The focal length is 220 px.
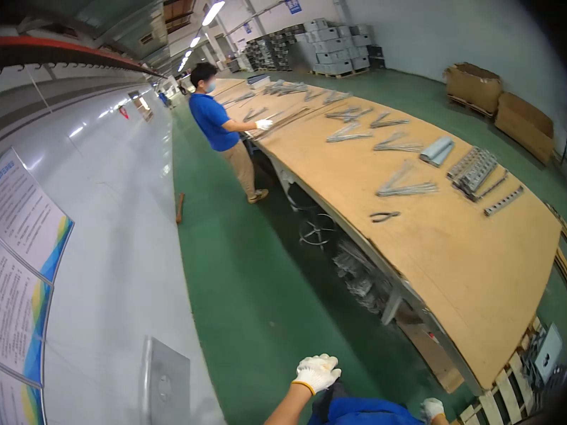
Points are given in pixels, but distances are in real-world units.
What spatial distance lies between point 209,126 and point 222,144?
0.654 feet

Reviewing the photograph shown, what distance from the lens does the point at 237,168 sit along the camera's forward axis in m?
1.961

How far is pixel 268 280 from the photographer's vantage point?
1.637 m

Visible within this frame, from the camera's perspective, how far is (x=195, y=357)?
3.892 feet

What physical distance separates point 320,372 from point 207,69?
5.976 feet

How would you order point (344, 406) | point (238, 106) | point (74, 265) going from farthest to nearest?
1. point (238, 106)
2. point (74, 265)
3. point (344, 406)

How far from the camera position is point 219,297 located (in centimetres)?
163.6

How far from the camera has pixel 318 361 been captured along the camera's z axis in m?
0.447

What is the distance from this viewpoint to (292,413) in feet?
1.074

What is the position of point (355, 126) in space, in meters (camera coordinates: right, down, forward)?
(0.510, -0.604, 1.394)

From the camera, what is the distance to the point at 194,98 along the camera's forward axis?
1.475m

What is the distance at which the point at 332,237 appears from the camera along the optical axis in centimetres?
163.5

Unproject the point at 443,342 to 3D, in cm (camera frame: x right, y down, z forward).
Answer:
(59.5, 44.9, 52.5)

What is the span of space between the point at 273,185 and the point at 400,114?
4.971 feet

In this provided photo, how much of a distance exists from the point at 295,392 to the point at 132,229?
5.146 feet

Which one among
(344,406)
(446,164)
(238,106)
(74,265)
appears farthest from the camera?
(238,106)

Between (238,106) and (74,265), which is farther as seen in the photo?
(238,106)

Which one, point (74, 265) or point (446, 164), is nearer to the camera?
point (74, 265)

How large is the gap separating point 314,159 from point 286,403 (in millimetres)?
1238

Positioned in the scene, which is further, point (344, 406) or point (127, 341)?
point (127, 341)

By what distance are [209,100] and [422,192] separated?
1.576 metres

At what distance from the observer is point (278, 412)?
0.333m

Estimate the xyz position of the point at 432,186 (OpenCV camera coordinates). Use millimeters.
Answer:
(744, -141, 901)
